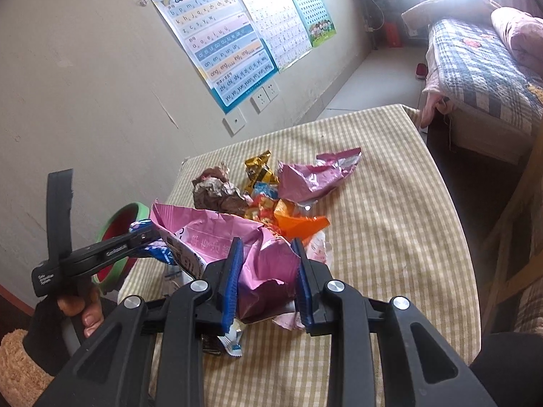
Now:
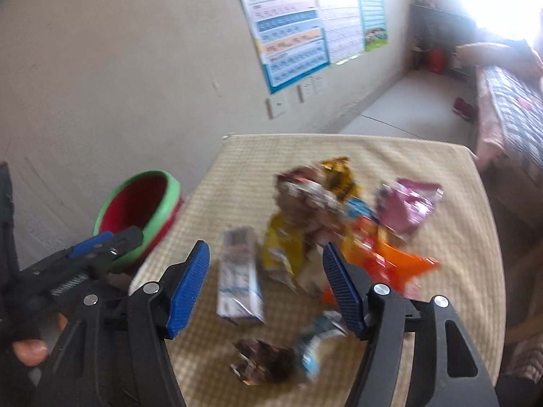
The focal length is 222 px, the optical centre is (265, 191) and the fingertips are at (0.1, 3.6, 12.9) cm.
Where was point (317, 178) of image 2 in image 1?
[223, 175]
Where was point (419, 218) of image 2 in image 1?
[323, 184]
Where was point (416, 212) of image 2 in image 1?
[320, 179]
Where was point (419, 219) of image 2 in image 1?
[323, 185]
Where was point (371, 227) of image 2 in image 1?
[267, 203]
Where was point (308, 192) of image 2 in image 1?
[207, 186]
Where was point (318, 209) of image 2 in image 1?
[221, 198]
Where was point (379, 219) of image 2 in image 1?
[279, 195]
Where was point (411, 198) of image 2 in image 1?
[319, 168]
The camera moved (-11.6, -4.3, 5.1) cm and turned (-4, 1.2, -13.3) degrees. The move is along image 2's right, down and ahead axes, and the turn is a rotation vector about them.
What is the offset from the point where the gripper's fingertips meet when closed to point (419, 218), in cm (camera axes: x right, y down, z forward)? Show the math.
In image 1: (323, 184)
Lens distortion: too large to triangulate
Depth ~ 21.8 cm
Right of the camera ~ 18.5 cm
Down from the camera ~ 3.3 cm
Offset = (right, down, depth) - fingertips = (18.5, 3.3, 21.8) - (0.1, 3.6, 12.9) = (18.4, -0.3, 8.9) cm
Between the fingers? no
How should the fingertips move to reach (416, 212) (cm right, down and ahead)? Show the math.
In image 1: (320, 179)
Lens distortion: too large to triangulate
Depth ~ 22.0 cm
Right of the camera ~ 18.2 cm
Down from the camera ~ 2.6 cm
Offset = (right, down, depth) - fingertips = (18.2, 2.6, 22.0) - (0.1, 3.6, 12.9) = (18.1, -1.0, 9.1) cm
Between the fingers? no
